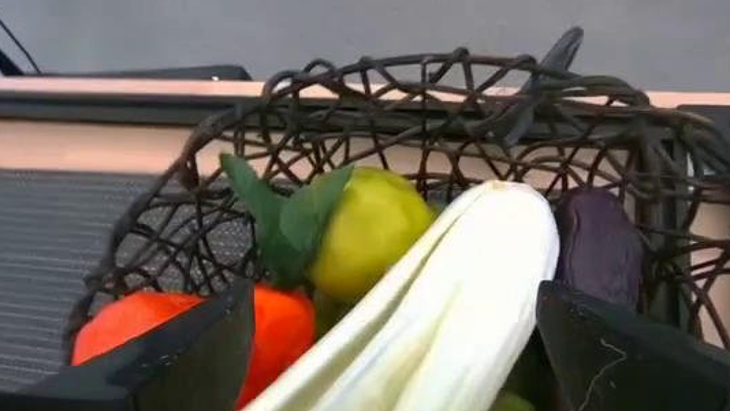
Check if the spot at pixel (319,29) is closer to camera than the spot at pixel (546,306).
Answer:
no
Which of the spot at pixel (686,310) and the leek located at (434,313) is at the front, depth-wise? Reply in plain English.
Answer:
Between the spot at pixel (686,310) and the leek located at (434,313), the one that comes first in depth is the leek located at (434,313).
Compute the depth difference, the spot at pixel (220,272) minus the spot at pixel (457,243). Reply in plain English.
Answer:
Subtracting the depth of the spot at pixel (457,243) from that of the spot at pixel (220,272) gives 8.9 cm.
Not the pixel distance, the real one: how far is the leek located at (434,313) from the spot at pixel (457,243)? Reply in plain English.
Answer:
The Euclidean distance from the leek located at (434,313) to the spot at pixel (457,243) measures 2.8 cm.
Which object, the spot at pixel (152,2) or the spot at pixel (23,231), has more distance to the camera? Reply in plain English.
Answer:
Of the spot at pixel (152,2) and the spot at pixel (23,231), the camera is farther from the spot at pixel (152,2).
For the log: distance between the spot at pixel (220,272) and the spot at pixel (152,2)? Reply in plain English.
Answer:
As the crow flies, the spot at pixel (220,272) to the spot at pixel (152,2) is 154.3 cm.
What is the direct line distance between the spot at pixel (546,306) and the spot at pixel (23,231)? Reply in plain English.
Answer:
distance from the spot at pixel (546,306) to the spot at pixel (23,231) is roughly 38.4 cm
